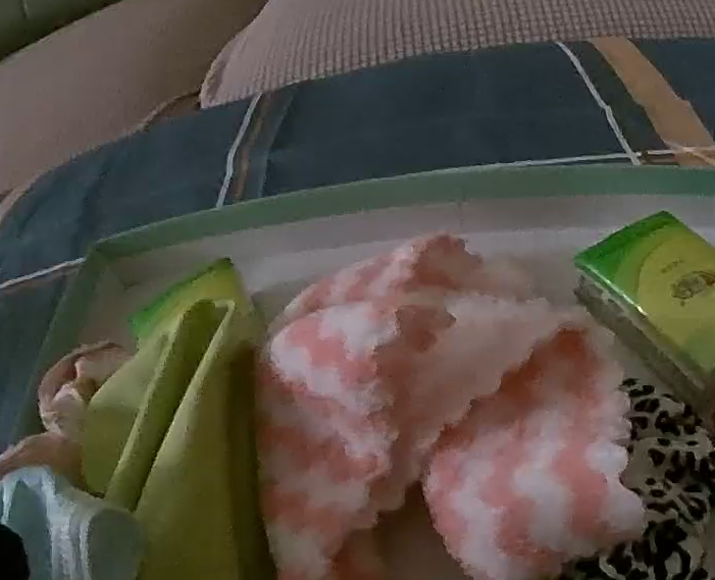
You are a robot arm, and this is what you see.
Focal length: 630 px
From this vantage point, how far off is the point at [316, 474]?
It's 6.3 inches away.
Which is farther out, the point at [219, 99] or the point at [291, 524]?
The point at [219, 99] is further away.
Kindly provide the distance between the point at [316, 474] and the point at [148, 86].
19.6 inches or so.
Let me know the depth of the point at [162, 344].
Estimated at 7.9 inches.
